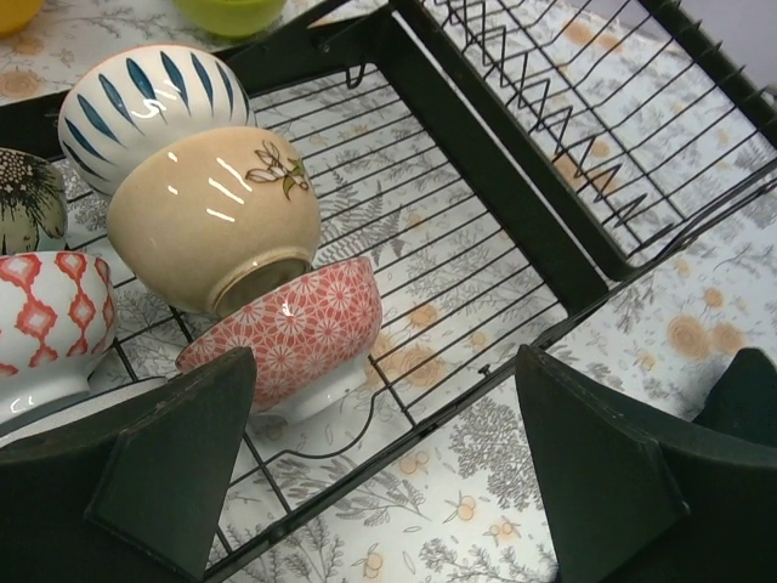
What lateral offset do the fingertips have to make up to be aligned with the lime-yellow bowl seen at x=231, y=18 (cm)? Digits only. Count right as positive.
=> -12.3
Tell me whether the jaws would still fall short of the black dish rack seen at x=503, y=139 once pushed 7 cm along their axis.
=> Yes.
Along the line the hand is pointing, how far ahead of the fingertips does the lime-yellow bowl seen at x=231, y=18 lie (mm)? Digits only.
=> 320
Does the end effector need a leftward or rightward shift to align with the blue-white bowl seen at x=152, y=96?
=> left
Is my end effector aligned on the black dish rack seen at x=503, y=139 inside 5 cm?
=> No.
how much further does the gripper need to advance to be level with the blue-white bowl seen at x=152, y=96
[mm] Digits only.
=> 152
